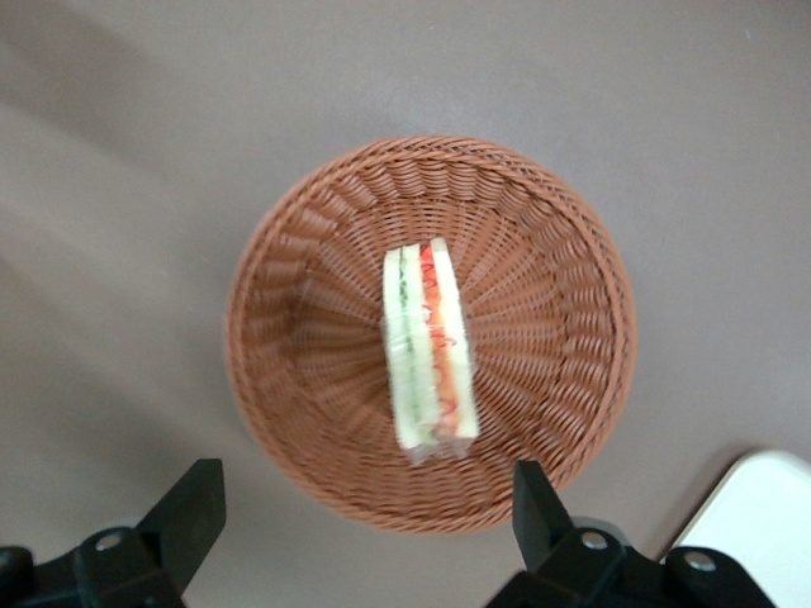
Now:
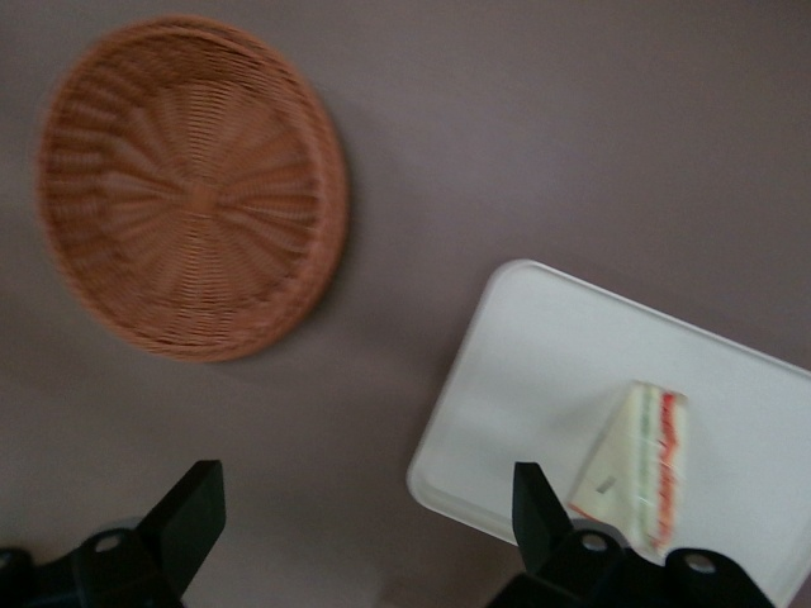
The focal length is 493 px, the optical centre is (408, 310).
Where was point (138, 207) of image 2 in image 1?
[339, 329]
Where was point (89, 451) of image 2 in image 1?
[206, 589]
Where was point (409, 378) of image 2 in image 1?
hidden
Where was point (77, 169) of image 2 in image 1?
[281, 280]
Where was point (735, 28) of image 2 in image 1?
out of view
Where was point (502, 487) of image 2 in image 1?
out of view
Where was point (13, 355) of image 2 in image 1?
[128, 469]
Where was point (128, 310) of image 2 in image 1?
[316, 456]
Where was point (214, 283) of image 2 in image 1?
hidden
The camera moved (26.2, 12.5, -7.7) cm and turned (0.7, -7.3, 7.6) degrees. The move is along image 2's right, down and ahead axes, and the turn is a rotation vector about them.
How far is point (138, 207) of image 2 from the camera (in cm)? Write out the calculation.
Match in image 1: (339, 329)
Lens distortion: small
Corrected for the turn = (339, 329) rotated by (-0.7, 7.3, -7.6) degrees = (406, 340)
Shift in x = 406 − 138 = 268 px
Pixels from centre = 406 − 408 = -2 px
Depth = (focal length × move right − pixels from centre × move ahead) ÷ shift = (493 × 26.2 − (-2) × (-7.7)) ÷ 268 = (12916.6 − 15.4) ÷ 268 = 12901.2 ÷ 268 = 48.1 cm
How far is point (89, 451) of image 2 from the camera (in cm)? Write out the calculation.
Match in image 1: (206, 589)
Lens distortion: small
Corrected for the turn = (206, 589) rotated by (-0.7, 7.3, -7.6) degrees = (312, 606)
Shift in x = 312 − 89 = 223 px
Pixels from centre = 312 − 408 = -96 px
Depth = (focal length × move right − pixels from centre × move ahead) ÷ shift = (493 × 26.2 − (-96) × (-7.7)) ÷ 223 = (12916.6 − 739.2) ÷ 223 = 12177.4 ÷ 223 = 54.6 cm
